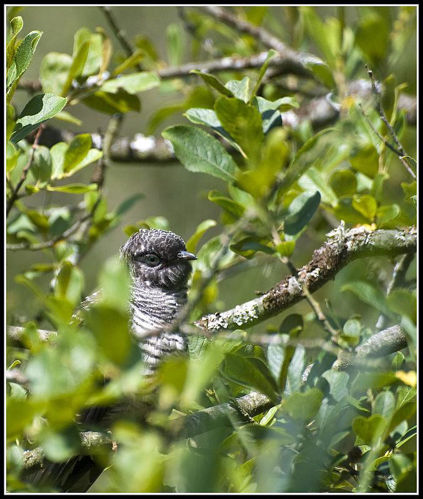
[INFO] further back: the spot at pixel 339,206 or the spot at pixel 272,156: the spot at pixel 339,206
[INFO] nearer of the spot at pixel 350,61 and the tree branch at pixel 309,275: the tree branch at pixel 309,275
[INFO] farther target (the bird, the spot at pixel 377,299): the bird
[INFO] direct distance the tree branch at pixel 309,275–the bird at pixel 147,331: 12 centimetres
